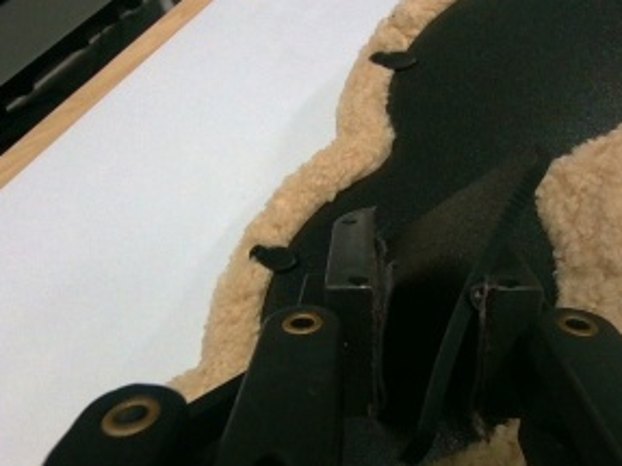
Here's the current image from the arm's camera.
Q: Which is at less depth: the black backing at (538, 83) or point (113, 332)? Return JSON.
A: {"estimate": "black backing at (538, 83)"}
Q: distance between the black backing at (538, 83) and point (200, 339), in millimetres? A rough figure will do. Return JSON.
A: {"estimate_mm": 164}
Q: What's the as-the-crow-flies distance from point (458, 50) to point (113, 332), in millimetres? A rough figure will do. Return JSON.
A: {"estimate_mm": 192}
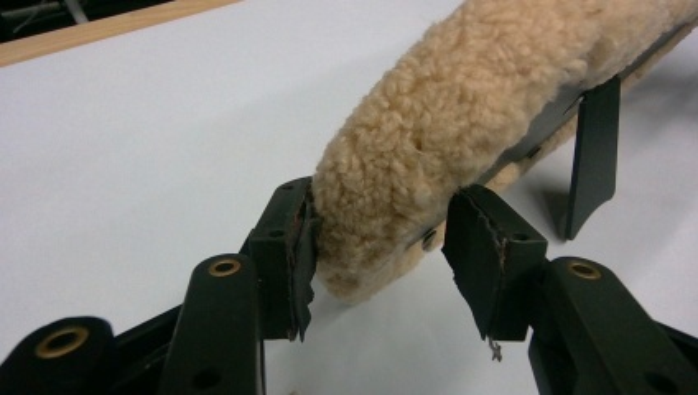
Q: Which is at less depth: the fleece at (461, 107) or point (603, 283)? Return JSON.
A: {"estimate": "point (603, 283)"}
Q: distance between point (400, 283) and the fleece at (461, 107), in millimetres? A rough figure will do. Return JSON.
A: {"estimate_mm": 101}
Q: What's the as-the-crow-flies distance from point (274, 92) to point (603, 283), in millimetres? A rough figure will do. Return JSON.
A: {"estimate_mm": 235}
